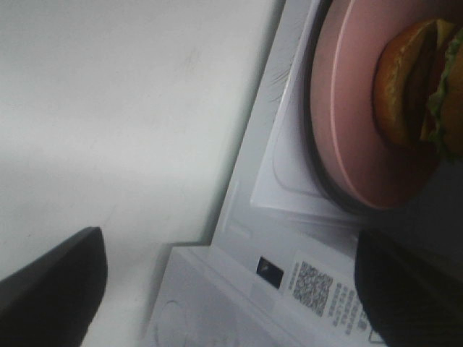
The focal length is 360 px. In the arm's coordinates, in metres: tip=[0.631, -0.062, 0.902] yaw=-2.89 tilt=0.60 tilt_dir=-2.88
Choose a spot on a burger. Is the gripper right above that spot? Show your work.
Burger: pixel (418, 79)
Going straight down, the gripper lands at: (98, 139)
Offset right in the picture ≈ 0.240 m
Offset up in the picture ≈ 0.032 m
Picture right, in the arm's axes = (cos(yaw), sin(yaw)) = (cos(-2.89), sin(-2.89)) = (-0.969, -0.249)
Picture up, in the arm's axes = (-sin(yaw), cos(yaw)) = (0.249, -0.969)
Move = offset right · picture right + offset up · picture up = 0.240 · (-0.969, -0.249) + 0.032 · (0.249, -0.969) = (-0.225, -0.091) m
Goal = tip + move = (0.631, -0.062) + (-0.225, -0.091) = (0.406, -0.153) m
Length of the move = √((-0.225)² + (-0.091)²) = 0.243 m
Lined up (within 0.02 m)? 0.243 ≥ 0.02, so no
